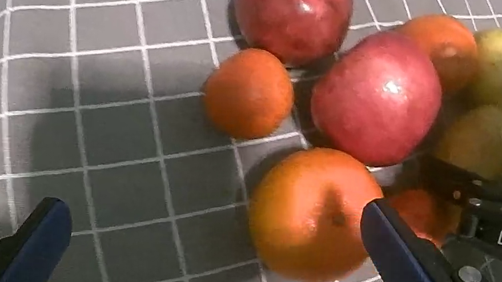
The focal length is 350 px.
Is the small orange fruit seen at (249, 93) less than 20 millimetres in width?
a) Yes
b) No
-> b
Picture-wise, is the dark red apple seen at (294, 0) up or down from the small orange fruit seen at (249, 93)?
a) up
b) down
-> a
